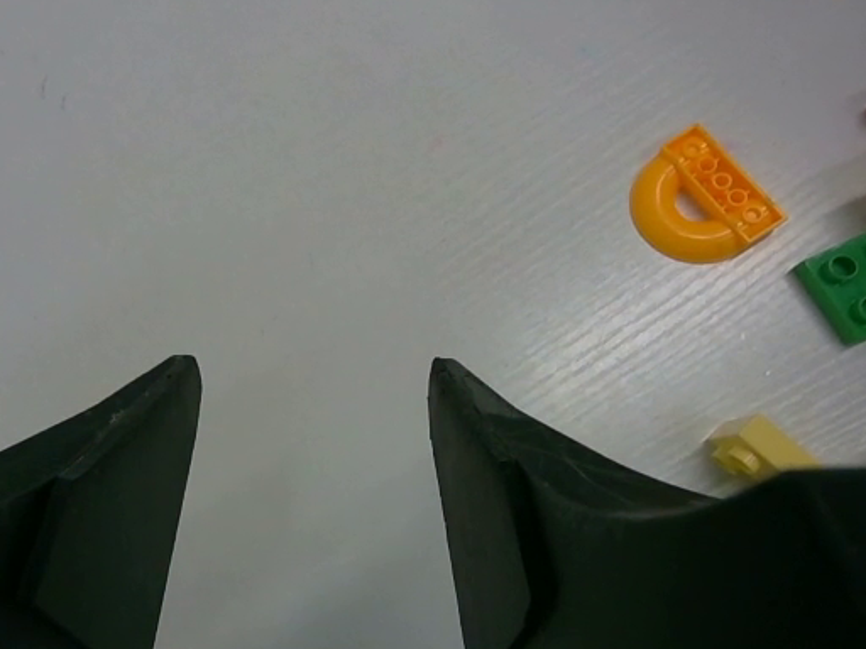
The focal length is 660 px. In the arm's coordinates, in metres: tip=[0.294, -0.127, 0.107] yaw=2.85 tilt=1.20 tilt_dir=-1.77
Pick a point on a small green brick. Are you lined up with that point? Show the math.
Small green brick: at (836, 276)
Where the gripper would land if lowered vertically: (393, 426)
Error right in the image ~ 0.154 m
Error up in the image ~ 0.042 m
Image right, in the arm's axes = (cos(yaw), sin(yaw)) = (cos(2.85), sin(2.85)) = (-0.958, 0.287)
Image up, in the arm's axes = (-sin(yaw), cos(yaw)) = (-0.287, -0.958)
Move = error right * image right + error up * image up = 0.154 * (-0.958, 0.287) + 0.042 * (-0.287, -0.958) = (-0.160, 0.004) m
Target = tip + move = (0.294, -0.127) + (-0.160, 0.004) = (0.134, -0.123) m
Distance to move = sqrt((-0.160)**2 + 0.004**2) = 0.160 m
Lined up (within 0.02 m)? 0.160 >= 0.02, so no
